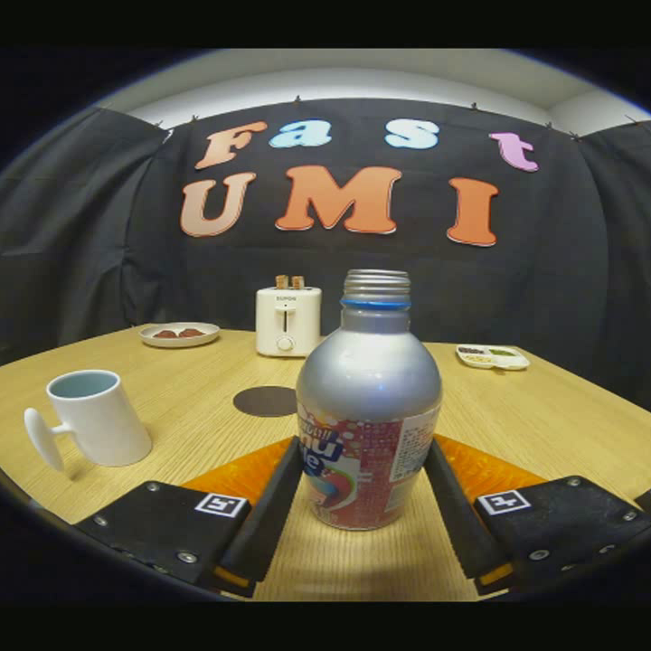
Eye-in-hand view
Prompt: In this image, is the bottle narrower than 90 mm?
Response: yep

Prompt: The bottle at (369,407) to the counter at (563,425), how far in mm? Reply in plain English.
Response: ~361 mm

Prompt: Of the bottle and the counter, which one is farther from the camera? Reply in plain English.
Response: The counter sits farther back.

